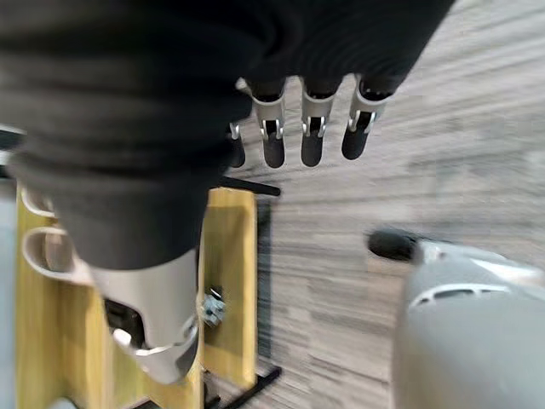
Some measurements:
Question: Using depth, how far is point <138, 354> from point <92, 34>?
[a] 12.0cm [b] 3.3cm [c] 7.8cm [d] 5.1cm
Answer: [c] 7.8cm

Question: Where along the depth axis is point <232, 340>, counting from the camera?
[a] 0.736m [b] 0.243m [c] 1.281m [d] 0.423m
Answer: [a] 0.736m

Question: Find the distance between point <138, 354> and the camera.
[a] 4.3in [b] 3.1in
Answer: [b] 3.1in

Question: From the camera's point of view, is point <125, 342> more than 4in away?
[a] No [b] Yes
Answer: [a] No

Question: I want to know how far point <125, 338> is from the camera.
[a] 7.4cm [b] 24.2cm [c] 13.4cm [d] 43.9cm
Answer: [a] 7.4cm

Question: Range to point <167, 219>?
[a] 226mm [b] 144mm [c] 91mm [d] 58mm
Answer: [d] 58mm

